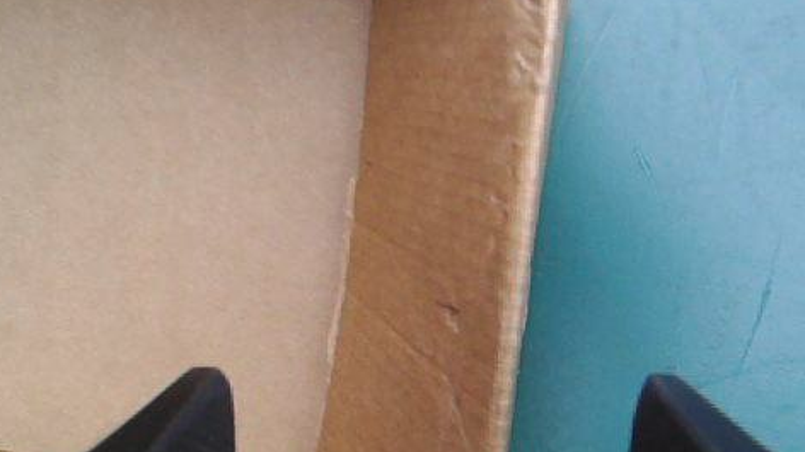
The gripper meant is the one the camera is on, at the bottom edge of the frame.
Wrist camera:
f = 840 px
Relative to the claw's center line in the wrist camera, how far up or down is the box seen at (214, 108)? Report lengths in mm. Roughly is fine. 5 up
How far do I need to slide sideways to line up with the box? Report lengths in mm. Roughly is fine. 72 left
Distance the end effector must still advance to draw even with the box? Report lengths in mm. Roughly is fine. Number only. 174
